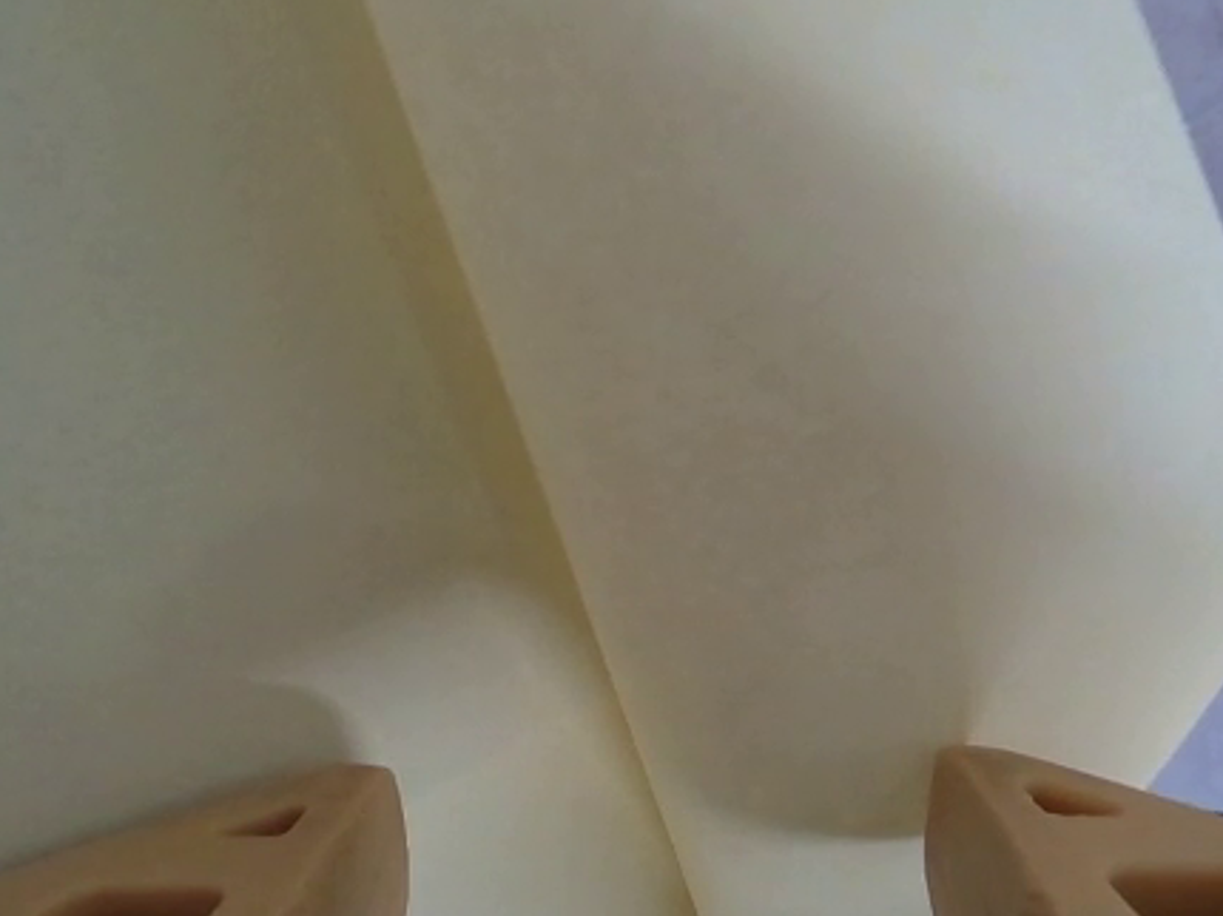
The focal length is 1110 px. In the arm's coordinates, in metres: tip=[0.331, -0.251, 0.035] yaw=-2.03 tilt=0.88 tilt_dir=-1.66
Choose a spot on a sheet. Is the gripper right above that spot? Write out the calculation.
Sheet: at (829, 433)
Spot straight below the gripper: (495, 726)
Gap right in the image: about 0.031 m
Gap up in the image: about 0.027 m
Image right, in the arm's axes = (cos(yaw), sin(yaw)) = (cos(-2.03), sin(-2.03)) = (-0.443, -0.896)
Image up, in the arm's axes = (-sin(yaw), cos(yaw)) = (0.896, -0.443)
Move = gap right * image right + gap up * image up = 0.031 * (-0.443, -0.896) + 0.027 * (0.896, -0.443) = (0.010, -0.040) m
Target = tip + move = (0.331, -0.251) + (0.010, -0.040) = (0.341, -0.291) m
Length of the move = sqrt(0.010^2 + (-0.040)^2) = 0.041 m
Lined up (within 0.02 m)? 0.041 >= 0.02, so no
